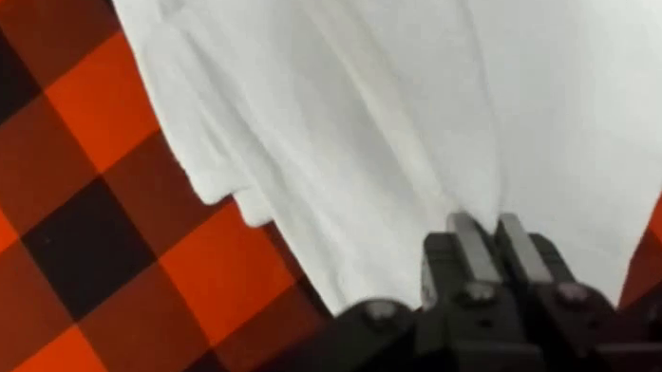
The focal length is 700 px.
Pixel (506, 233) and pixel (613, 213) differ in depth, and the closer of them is pixel (506, 233).
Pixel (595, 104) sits 22.5 cm from the camera.
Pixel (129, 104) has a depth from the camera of 27.1 cm.
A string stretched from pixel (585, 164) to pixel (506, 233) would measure 8.2 cm.
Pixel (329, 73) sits 24.0 cm from the camera.
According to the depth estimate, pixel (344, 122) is 24.0 cm from the camera.
